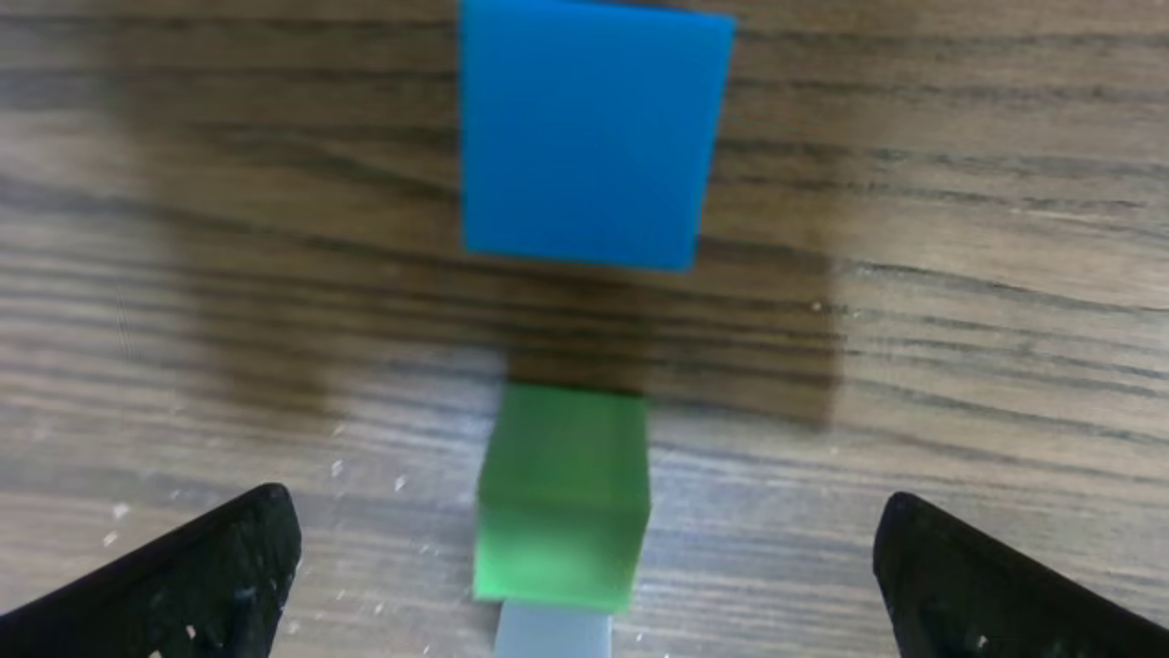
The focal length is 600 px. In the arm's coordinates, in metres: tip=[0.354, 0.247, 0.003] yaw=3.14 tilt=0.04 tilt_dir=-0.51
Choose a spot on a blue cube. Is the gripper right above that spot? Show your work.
Blue cube: at (594, 127)
Where the gripper would land: (584, 519)
Gap right in the picture ≈ 0.000 m
Gap up in the picture ≈ 0.064 m
Picture right, in the arm's axes = (cos(yaw), sin(yaw)) = (cos(3.14), sin(3.14)) = (-1.000, 0.002)
Picture up, in the arm's axes = (-sin(yaw), cos(yaw)) = (-0.002, -1.000)
Move = gap right × picture right + gap up × picture up = 0.000 × (-1.000, 0.002) + 0.064 × (-0.002, -1.000) = (0.000, -0.064) m
New position = tip + move = (0.354, 0.247) + (0.000, -0.064) = (0.354, 0.183) m
Length of the move = √(0.000² + (-0.064)²) = 0.064 m
Lined up (within 0.02 m)? 0.064 ≥ 0.02, so no
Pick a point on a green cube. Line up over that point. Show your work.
Green cube: at (561, 494)
Where the gripper would land: (584, 519)
Gap right in the picture ≈ -0.003 m
Gap up in the picture ≈ 0.012 m
Picture right, in the arm's axes = (cos(yaw), sin(yaw)) = (cos(3.14), sin(3.14)) = (-1.000, 0.002)
Picture up, in the arm's axes = (-sin(yaw), cos(yaw)) = (-0.002, -1.000)
Move = gap right × picture right + gap up × picture up = -0.003 × (-1.000, 0.002) + 0.012 × (-0.002, -1.000) = (0.003, -0.012) m
New position = tip + move = (0.354, 0.247) + (0.003, -0.012) = (0.357, 0.235) m
Length of the move = √(0.003² + (-0.012)²) = 0.012 m
Lined up to begin with (within 0.02 m)? 0.012 < 0.02, so yes
